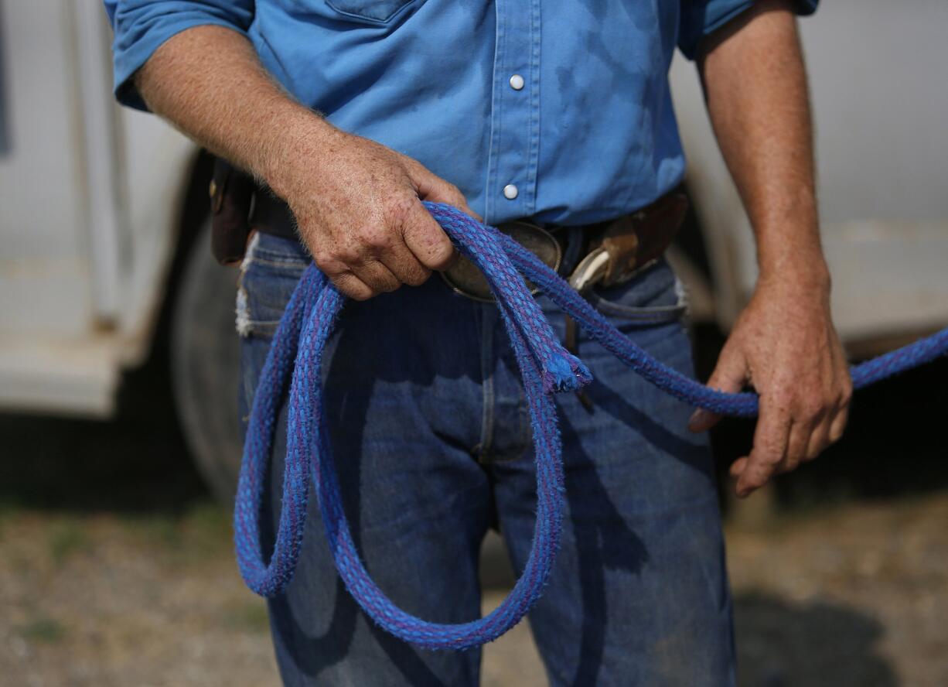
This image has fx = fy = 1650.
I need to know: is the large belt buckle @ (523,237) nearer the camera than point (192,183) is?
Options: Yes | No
Yes
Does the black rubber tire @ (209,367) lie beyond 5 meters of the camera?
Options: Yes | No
No
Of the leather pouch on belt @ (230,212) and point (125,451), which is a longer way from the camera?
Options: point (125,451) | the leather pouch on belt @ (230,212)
point (125,451)
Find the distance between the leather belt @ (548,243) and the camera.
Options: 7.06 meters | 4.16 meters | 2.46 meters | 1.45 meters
1.45 meters
